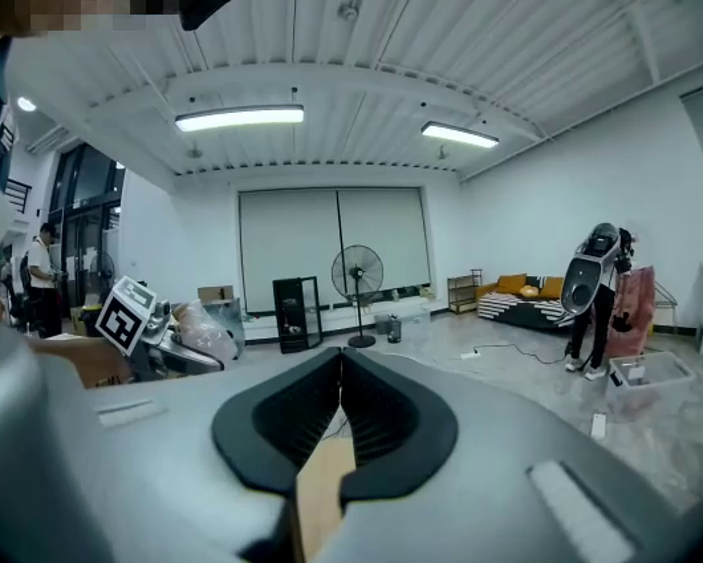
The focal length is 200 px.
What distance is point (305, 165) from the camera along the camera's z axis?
9.973 ft

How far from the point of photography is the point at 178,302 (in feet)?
9.18

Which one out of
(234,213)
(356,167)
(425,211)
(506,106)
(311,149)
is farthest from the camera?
(425,211)

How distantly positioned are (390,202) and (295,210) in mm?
1827

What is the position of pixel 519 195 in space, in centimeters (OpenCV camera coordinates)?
(292.6, -139.0, 270.5)

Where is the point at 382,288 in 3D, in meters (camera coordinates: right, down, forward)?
(0.583, 0.141, 3.760)

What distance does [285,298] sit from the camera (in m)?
2.87

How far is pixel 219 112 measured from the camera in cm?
113.8

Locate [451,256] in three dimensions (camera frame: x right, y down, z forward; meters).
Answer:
(2.044, -0.467, 3.850)

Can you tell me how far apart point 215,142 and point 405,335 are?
387.6 cm

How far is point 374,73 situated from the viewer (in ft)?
4.03

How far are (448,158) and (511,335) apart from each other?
3130 millimetres

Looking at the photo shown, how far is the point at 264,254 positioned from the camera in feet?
10.71

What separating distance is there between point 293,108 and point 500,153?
3485 millimetres

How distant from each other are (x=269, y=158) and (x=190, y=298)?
2661 mm

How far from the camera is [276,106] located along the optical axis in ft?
4.12

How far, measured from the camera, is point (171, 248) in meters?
2.71

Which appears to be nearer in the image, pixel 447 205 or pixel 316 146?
pixel 316 146

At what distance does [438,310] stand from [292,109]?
3938 millimetres

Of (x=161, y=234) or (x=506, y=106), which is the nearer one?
(x=506, y=106)

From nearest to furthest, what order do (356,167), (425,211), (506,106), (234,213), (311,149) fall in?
(506,106) → (311,149) → (234,213) → (356,167) → (425,211)

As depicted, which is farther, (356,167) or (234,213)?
(356,167)

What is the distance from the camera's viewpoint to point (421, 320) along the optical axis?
320.3cm
